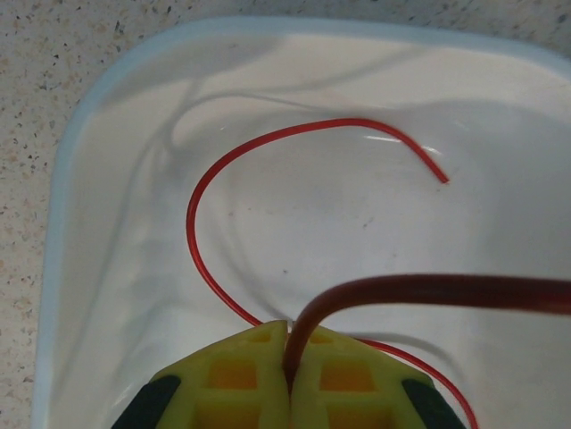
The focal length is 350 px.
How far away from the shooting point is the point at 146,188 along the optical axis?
0.129 m

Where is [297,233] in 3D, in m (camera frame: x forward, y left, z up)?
(0.153, -0.005, -0.009)

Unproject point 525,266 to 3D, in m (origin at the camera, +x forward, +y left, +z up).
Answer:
(0.130, -0.091, -0.020)

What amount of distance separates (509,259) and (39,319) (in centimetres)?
16.4

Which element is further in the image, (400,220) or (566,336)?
(400,220)

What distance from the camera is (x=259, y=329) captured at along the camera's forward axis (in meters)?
0.084

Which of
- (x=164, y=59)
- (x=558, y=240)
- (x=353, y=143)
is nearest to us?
(x=164, y=59)

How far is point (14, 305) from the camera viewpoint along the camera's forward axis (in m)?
0.162

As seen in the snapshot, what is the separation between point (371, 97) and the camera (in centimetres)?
12.4

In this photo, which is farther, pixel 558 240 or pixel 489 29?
pixel 489 29

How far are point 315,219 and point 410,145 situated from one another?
52 mm

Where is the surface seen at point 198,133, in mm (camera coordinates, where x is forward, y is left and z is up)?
(138, 35, 32)

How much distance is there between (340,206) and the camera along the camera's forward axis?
15.3cm

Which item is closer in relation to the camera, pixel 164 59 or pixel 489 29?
pixel 164 59

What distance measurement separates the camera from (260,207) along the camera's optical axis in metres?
0.153

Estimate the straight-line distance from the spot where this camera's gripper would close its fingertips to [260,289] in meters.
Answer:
0.063

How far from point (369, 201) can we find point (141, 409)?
0.120 metres

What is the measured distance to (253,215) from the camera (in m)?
0.153

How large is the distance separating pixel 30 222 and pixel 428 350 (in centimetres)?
19.1

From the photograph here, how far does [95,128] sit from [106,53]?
0.086m

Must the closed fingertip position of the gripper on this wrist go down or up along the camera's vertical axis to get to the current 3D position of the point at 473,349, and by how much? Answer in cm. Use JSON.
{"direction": "down", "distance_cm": 2.4}

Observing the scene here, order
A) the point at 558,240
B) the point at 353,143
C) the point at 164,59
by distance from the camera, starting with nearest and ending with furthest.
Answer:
the point at 164,59 → the point at 558,240 → the point at 353,143

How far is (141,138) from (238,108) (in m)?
0.039

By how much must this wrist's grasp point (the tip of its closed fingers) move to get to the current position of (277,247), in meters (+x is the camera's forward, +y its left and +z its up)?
(0.061, 0.005, 0.020)

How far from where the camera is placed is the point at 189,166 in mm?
146

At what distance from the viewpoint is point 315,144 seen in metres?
0.151

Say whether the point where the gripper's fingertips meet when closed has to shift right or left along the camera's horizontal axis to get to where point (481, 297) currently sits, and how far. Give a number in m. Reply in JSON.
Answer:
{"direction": "right", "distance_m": 0.023}
